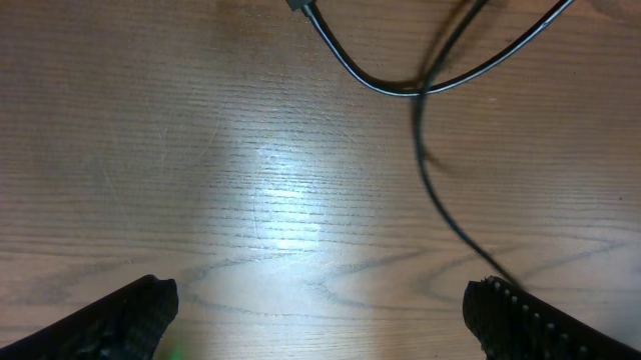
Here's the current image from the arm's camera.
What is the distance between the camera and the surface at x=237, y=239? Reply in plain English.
Its depth is about 24.0 centimetres.
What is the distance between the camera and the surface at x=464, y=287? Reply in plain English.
Its depth is about 30.3 centimetres.
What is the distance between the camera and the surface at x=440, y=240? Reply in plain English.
Its depth is about 26.9 centimetres.
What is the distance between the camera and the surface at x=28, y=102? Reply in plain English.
Its depth is about 17.5 centimetres.
